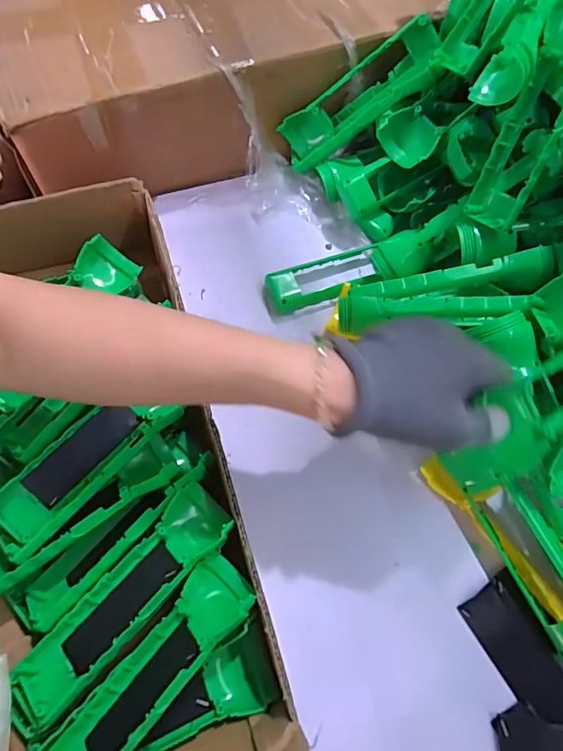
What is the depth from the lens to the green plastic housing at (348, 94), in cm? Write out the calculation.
Edge pixels: (291, 153), (439, 37)
True span across the view ≈ 18.2 cm
Span in the image = √((439 − 291)² + (153 − 37)²) = 188 px
Focal length ≈ 470 px
Distance from the camera = focal length × true span / span in the image = 470 × 18.2 / 188 = 45.5 cm
